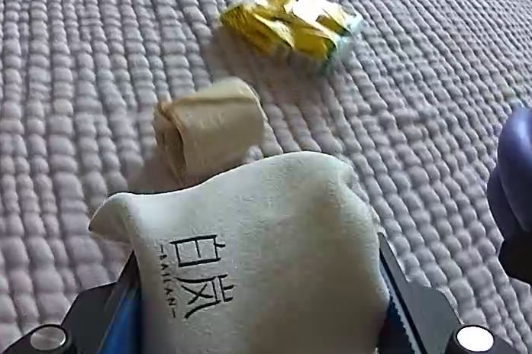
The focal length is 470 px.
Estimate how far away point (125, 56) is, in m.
0.247
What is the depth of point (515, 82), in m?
0.324
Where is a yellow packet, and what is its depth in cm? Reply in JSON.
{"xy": [281, 20], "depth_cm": 26.3}
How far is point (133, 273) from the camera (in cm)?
10.0
